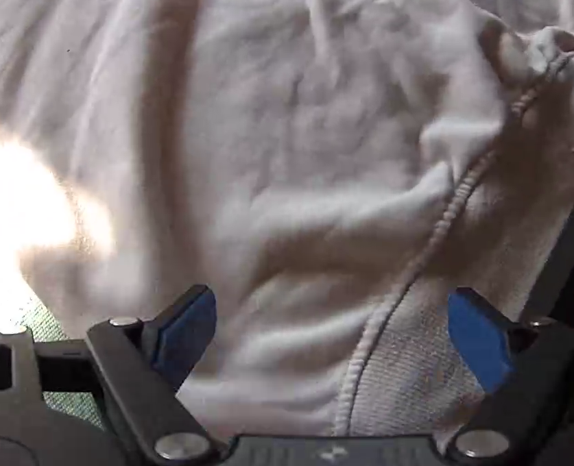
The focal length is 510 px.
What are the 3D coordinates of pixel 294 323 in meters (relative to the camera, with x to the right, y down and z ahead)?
(0.002, 0.033, 0.186)

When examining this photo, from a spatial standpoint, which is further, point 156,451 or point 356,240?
point 356,240

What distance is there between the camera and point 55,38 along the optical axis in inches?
8.83

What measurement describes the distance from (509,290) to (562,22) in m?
0.154

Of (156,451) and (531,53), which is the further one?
(531,53)

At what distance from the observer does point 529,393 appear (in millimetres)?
70

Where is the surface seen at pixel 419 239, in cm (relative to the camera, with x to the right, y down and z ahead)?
(5.0, 0.3, 19.1)

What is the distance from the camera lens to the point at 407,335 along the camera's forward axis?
18.4 cm

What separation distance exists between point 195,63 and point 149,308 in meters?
0.107

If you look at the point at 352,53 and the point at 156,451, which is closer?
the point at 156,451

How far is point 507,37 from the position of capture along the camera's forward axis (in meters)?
0.213

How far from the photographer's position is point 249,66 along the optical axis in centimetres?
21.3

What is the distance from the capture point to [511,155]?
199 millimetres

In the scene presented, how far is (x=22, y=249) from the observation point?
7.68 inches

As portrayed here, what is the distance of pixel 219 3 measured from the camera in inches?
8.84

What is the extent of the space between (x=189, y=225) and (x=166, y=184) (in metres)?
0.020

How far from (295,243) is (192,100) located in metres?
0.076

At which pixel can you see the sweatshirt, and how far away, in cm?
[270, 70], 21.2 cm
